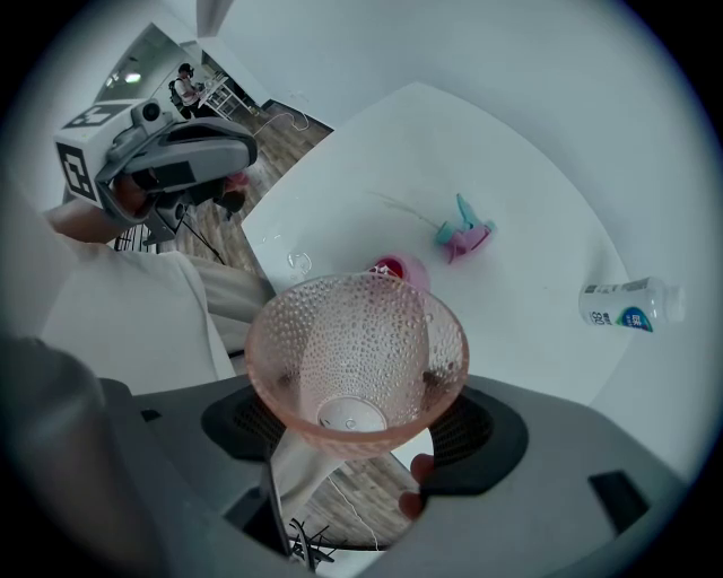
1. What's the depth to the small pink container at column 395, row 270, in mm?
119 mm.
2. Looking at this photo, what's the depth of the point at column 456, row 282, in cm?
23.5 cm.
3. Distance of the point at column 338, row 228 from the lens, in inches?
11.6 in.
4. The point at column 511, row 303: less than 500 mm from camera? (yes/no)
Yes.
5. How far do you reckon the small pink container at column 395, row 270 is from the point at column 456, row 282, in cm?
16.6 cm.
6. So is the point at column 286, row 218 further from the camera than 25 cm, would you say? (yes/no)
Yes.
